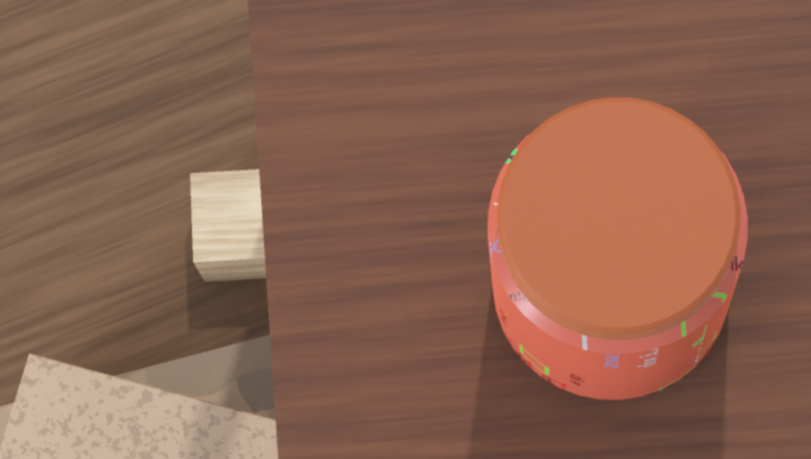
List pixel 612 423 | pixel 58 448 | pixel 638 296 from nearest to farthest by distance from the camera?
1. pixel 638 296
2. pixel 612 423
3. pixel 58 448

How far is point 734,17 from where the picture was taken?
1.12 m

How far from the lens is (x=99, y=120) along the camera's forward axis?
1.58 metres

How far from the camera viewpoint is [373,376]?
110.1cm

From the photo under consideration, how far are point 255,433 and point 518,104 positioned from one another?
39.4 centimetres

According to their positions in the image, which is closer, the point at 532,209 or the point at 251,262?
the point at 532,209

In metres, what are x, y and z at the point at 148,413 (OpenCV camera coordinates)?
(-0.129, 0.093, 1.470)

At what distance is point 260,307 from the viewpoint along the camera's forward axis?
1551 mm

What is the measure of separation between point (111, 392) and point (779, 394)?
479mm

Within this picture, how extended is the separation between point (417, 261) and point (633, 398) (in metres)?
0.10

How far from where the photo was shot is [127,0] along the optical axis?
5.220ft

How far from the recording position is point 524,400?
1096mm

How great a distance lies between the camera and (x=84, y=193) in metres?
1.57

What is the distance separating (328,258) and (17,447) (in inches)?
16.02

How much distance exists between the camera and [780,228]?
1106mm

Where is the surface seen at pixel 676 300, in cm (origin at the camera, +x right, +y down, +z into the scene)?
(9.1, 2.4, 97.5)

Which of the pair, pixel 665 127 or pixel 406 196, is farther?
pixel 406 196
